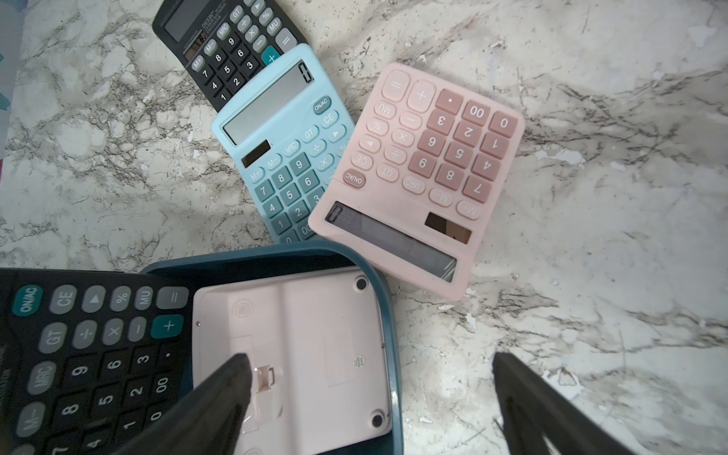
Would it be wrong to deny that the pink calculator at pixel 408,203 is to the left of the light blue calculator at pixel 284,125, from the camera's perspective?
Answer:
no
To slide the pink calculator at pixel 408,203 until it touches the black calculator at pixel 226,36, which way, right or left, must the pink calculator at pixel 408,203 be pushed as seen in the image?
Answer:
left
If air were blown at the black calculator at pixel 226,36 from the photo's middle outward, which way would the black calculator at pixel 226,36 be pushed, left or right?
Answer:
left
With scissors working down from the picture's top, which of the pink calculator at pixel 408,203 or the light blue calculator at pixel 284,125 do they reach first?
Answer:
the light blue calculator
